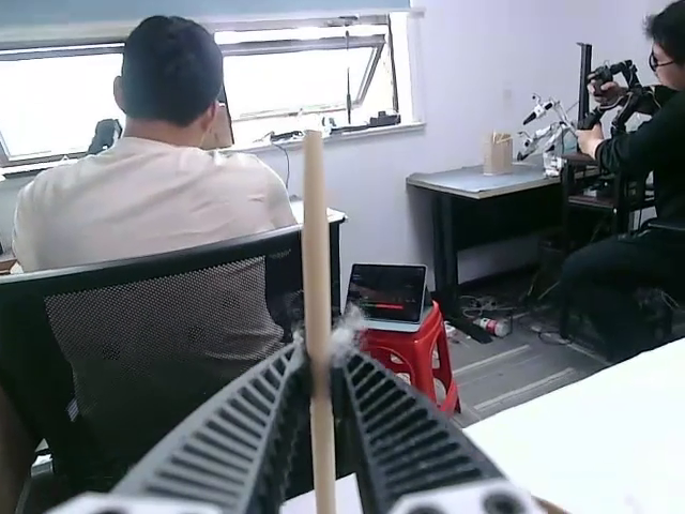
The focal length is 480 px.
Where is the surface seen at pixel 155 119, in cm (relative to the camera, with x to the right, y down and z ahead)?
(-31.1, -23.0, 81.0)

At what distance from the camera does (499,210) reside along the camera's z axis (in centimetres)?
201.6

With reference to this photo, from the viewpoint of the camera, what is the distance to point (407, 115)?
2018 millimetres

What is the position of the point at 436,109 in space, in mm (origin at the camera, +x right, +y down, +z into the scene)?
(388, -609, 1998)

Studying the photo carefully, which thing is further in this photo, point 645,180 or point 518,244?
point 518,244

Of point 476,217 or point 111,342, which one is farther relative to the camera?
point 476,217

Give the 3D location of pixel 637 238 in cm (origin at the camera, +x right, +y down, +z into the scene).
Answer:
(87.4, -5.7, 143.8)

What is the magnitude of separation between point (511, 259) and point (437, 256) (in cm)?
38.4

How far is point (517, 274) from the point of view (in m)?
2.20

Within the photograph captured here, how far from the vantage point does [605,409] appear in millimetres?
537

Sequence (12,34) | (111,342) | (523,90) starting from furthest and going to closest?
1. (523,90)
2. (12,34)
3. (111,342)

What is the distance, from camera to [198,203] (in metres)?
0.81

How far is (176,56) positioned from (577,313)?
162.2 centimetres

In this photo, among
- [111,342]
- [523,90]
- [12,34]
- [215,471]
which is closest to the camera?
[215,471]

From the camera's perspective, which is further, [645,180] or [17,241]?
[645,180]

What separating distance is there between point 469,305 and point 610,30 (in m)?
1.41

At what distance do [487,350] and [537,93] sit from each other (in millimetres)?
1162

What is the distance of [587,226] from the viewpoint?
176.7 cm

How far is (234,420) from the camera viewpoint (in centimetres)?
9.8

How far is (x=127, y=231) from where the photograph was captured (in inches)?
30.60

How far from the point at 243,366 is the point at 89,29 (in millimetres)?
1363

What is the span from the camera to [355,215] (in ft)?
6.44

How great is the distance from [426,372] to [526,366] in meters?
0.52
